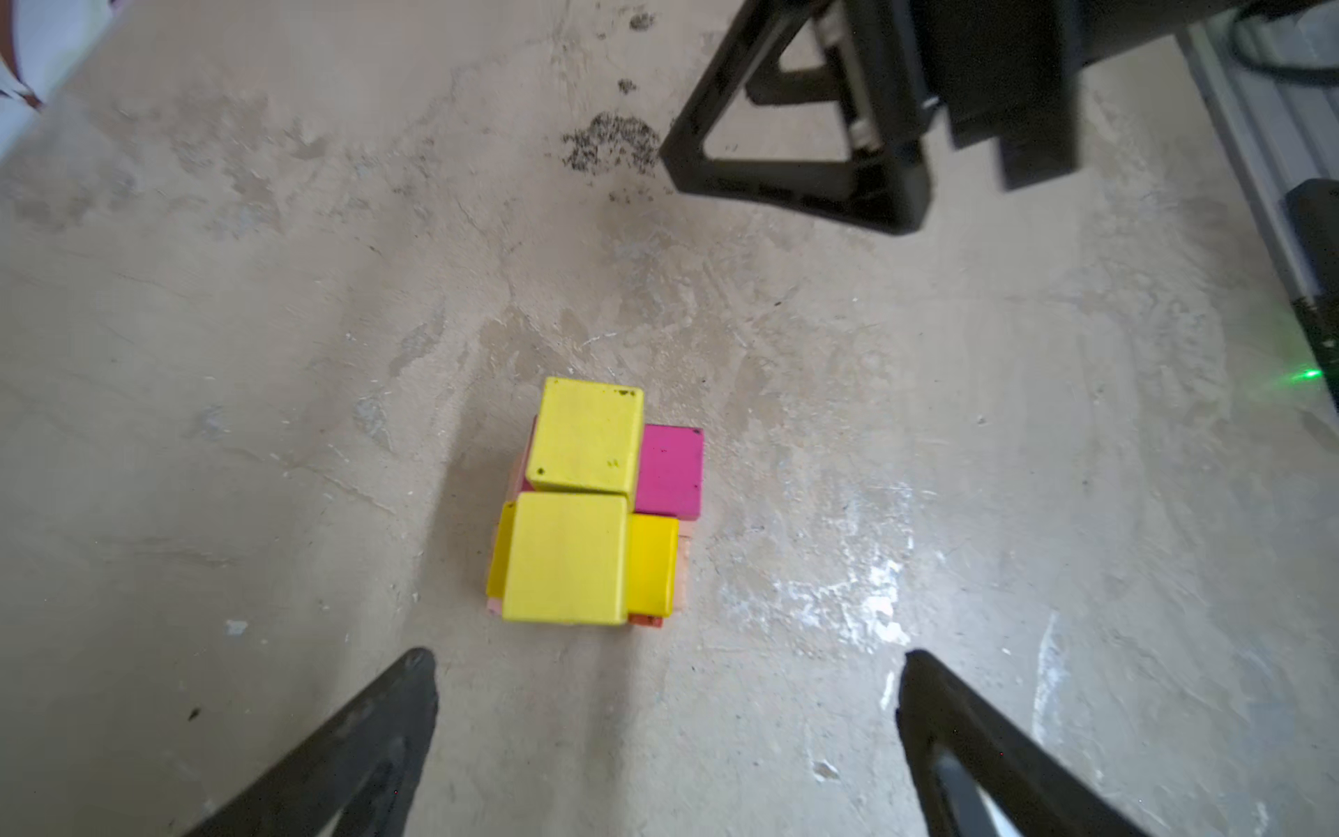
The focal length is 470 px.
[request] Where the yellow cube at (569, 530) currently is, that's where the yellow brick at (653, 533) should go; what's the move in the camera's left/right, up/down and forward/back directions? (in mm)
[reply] left 21, up 8, back 30
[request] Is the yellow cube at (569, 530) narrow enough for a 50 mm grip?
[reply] yes
